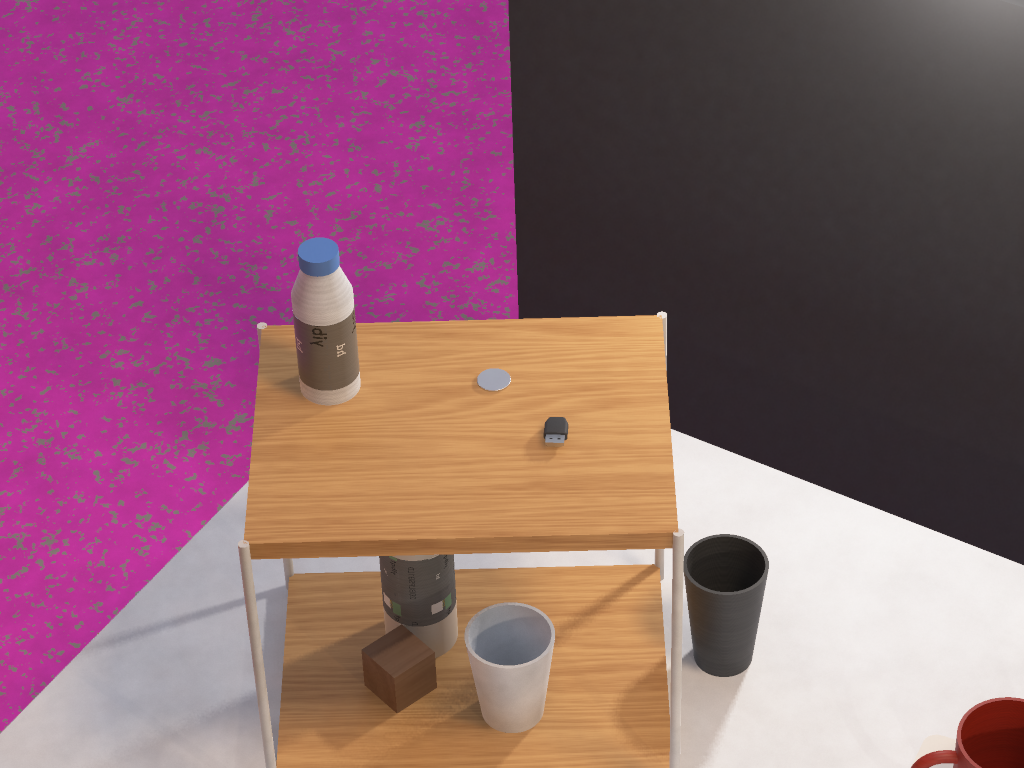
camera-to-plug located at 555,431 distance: 2.14 m
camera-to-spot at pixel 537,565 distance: 2.46 m
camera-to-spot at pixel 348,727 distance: 2.30 m
